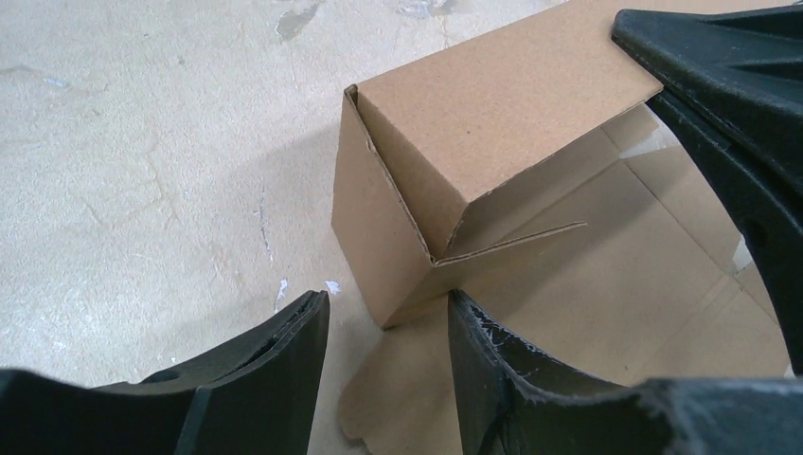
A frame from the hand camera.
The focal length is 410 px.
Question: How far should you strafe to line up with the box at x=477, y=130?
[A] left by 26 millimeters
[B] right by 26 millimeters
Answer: [B]

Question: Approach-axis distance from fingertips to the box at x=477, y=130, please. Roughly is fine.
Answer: 9 millimeters

